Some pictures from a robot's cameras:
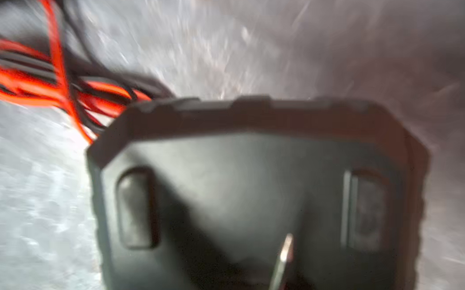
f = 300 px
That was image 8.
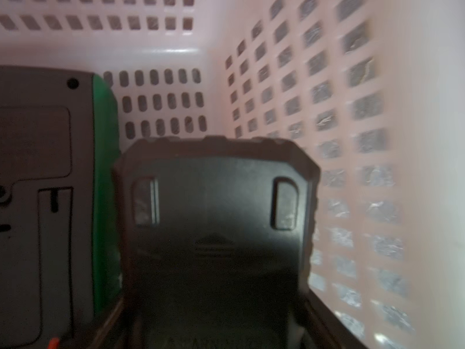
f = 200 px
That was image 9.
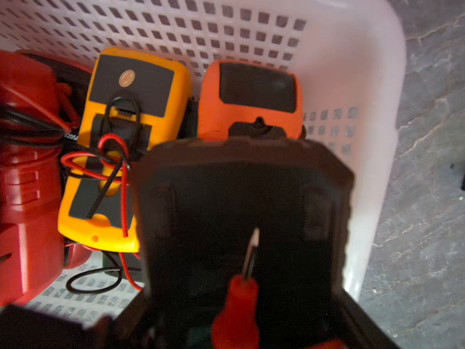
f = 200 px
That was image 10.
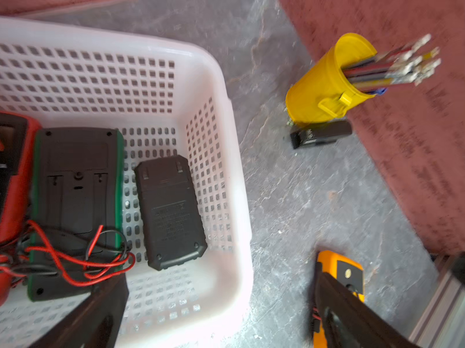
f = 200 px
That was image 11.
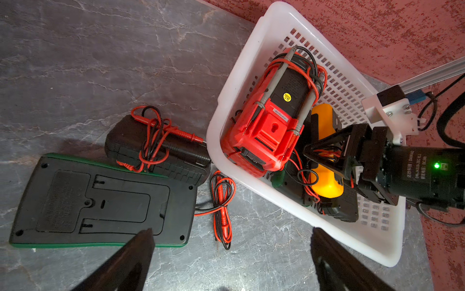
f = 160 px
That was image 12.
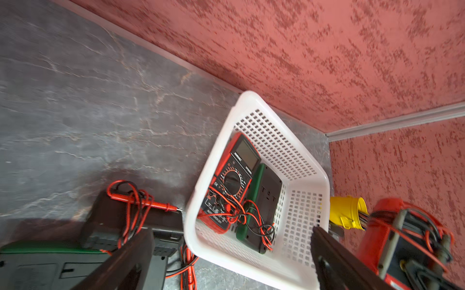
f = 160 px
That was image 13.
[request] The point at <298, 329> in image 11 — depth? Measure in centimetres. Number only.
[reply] 30.2
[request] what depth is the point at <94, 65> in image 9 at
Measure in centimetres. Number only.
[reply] 11.5
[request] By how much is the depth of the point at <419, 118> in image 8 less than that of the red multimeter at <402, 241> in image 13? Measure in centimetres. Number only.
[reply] 6.5
